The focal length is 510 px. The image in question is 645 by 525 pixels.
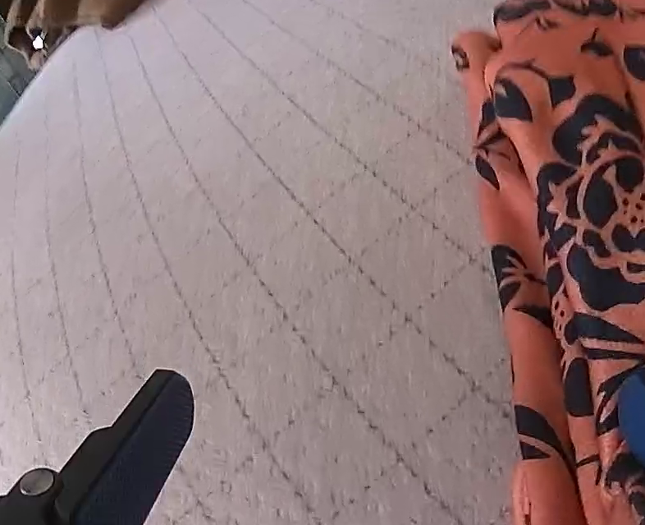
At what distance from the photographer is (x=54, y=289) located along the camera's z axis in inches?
10.73

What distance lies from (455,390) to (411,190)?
3.68 inches

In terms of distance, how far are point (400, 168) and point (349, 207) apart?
0.03 m

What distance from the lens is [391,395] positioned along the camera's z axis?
0.549ft

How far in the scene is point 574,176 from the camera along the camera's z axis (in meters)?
0.14

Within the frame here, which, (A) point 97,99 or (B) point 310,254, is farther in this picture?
(A) point 97,99

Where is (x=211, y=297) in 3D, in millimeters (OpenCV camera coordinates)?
(-50, 16, 221)

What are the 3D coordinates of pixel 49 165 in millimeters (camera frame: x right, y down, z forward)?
(-232, -75, 375)

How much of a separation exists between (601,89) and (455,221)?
0.259 feet

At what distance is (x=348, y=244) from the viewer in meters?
0.21

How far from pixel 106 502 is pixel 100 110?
0.39 m

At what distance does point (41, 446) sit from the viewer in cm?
20.9

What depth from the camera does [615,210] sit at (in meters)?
0.13

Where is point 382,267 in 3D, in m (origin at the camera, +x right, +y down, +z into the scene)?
(0.024, 0.002, 0.199)

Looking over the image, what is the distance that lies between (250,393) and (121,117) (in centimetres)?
27.3

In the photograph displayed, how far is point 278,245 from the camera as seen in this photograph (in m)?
0.23

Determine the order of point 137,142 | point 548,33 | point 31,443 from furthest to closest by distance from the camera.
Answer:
1. point 137,142
2. point 31,443
3. point 548,33

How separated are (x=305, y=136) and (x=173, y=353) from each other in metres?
0.13

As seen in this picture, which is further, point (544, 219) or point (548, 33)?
point (548, 33)

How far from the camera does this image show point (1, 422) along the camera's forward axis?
0.751 feet

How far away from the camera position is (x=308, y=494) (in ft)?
0.52

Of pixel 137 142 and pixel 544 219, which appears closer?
pixel 544 219

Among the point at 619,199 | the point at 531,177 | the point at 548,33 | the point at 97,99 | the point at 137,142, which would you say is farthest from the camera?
the point at 97,99
